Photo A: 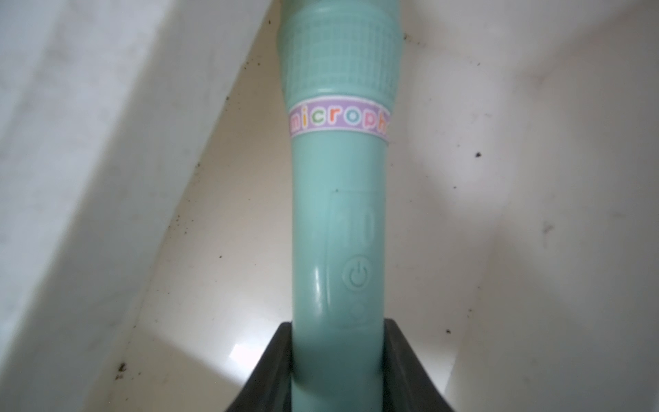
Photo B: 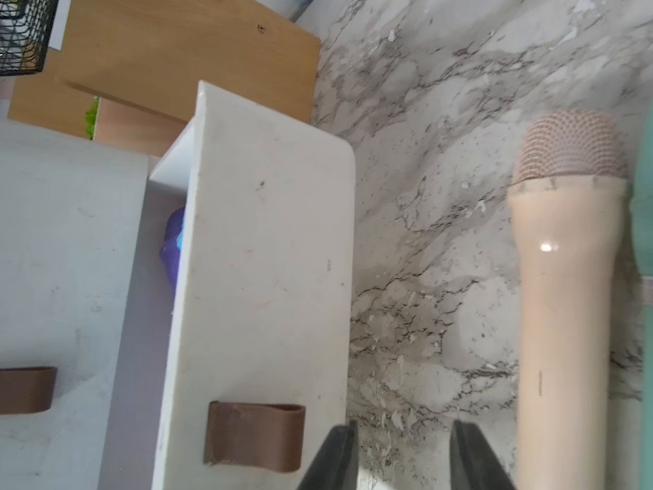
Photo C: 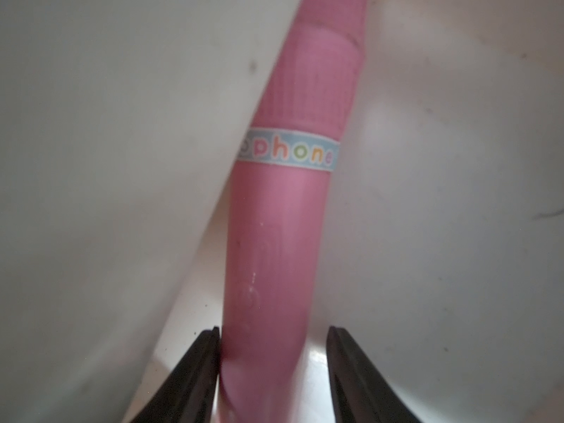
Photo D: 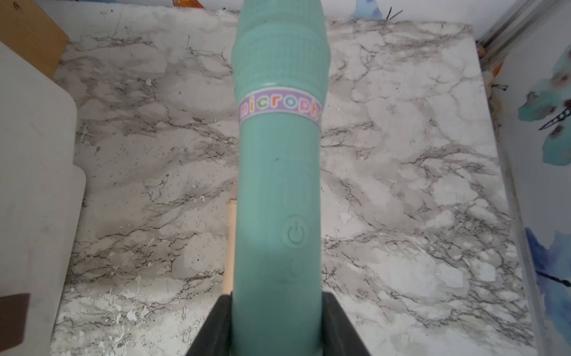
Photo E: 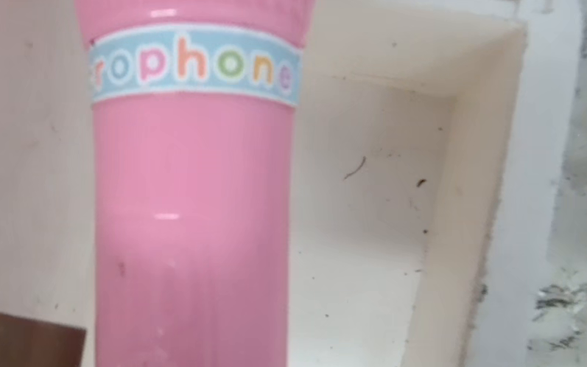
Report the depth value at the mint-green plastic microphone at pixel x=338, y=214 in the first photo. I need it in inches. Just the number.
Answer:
3.1
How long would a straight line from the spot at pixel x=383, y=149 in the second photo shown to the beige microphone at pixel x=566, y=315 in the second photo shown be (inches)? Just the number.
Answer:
8.3
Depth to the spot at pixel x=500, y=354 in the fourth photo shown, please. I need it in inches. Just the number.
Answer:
10.8
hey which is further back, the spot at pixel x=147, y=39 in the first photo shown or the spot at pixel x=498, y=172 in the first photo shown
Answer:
spot at pixel x=498, y=172 in the first photo shown
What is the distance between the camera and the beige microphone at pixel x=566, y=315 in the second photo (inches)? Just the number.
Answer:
4.8
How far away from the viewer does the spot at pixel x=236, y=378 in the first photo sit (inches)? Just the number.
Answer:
5.2
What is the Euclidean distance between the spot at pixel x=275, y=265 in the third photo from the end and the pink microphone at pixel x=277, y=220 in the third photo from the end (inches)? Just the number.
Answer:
0.5
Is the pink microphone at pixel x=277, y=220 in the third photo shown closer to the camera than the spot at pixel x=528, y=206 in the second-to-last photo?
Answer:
Yes
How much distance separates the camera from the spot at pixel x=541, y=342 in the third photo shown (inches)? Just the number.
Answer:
3.8
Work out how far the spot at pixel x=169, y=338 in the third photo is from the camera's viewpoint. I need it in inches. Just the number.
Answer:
5.5
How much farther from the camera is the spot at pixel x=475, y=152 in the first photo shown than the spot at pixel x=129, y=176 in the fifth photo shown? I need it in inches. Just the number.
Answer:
2.1
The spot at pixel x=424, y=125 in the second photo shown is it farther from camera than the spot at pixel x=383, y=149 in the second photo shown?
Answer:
No
